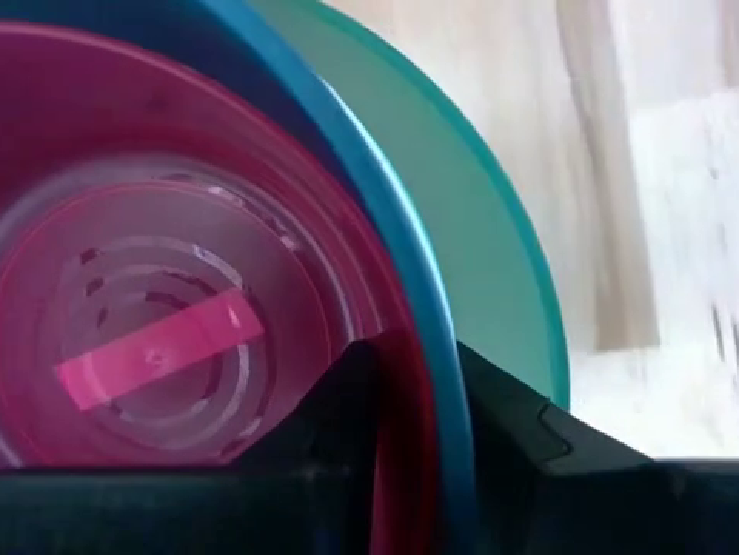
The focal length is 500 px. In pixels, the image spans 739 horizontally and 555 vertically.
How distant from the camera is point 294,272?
0.123 metres

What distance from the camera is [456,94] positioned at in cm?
13.8

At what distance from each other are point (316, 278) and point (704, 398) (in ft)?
0.379

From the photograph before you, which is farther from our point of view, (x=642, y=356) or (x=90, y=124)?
(x=642, y=356)

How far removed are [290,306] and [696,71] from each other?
11.9cm

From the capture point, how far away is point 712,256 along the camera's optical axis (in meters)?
0.135

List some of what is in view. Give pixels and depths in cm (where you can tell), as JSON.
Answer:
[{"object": "dark blue bowl", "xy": [382, 170]}, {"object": "pink bowl", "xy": [103, 187], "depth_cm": 12.4}]

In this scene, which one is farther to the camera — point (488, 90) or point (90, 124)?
point (488, 90)

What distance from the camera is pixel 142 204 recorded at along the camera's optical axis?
4.89 inches

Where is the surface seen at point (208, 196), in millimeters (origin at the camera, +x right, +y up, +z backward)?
(-39, 20, -122)

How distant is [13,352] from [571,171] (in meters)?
0.160

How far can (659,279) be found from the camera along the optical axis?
13.8 centimetres

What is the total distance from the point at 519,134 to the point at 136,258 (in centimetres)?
10.7

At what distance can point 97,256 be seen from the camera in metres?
0.128

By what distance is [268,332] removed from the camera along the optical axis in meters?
0.127

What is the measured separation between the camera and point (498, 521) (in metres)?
0.070

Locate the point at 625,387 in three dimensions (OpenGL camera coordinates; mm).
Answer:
(74, -32, -145)
